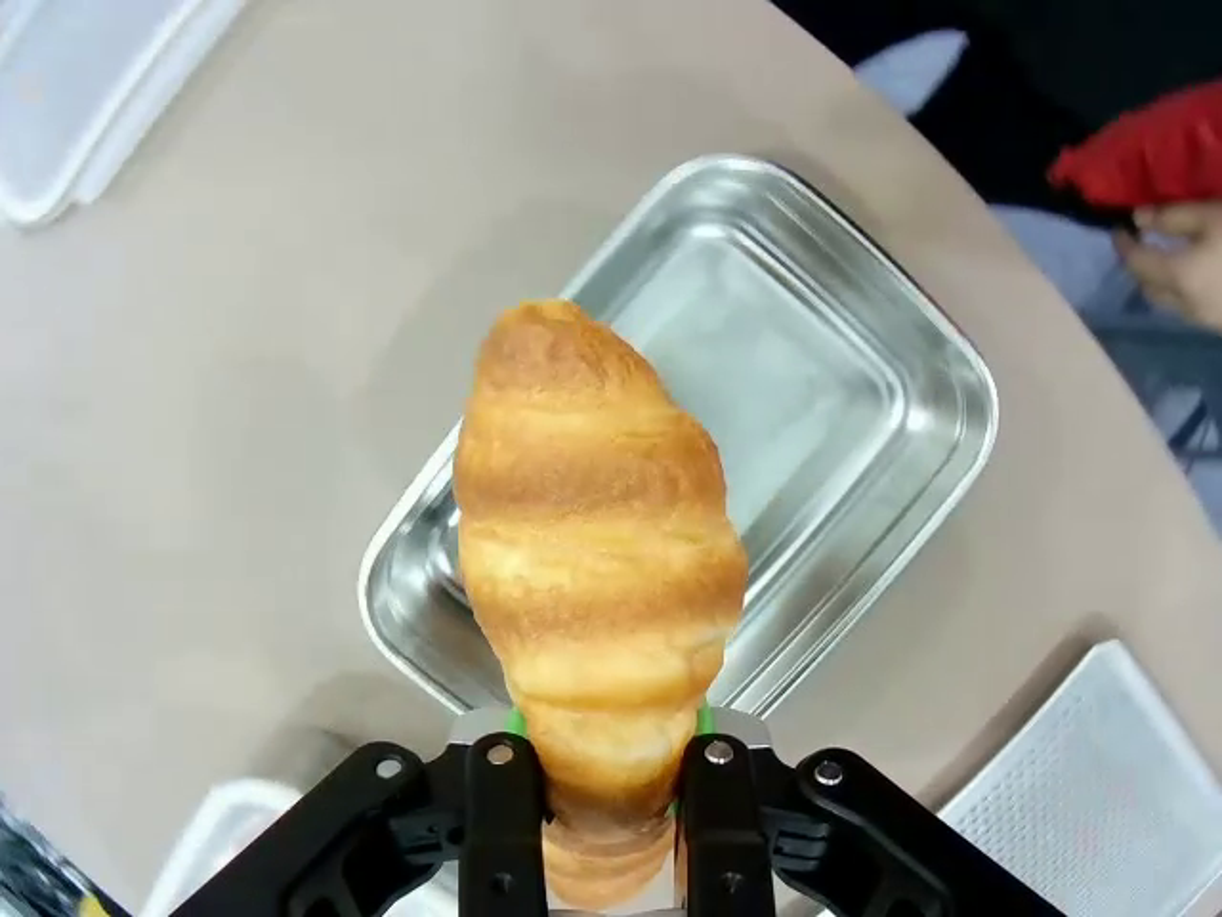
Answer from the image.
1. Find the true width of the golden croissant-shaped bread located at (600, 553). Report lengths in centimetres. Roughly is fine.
4 centimetres
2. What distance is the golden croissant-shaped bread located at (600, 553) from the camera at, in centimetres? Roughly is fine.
10 centimetres
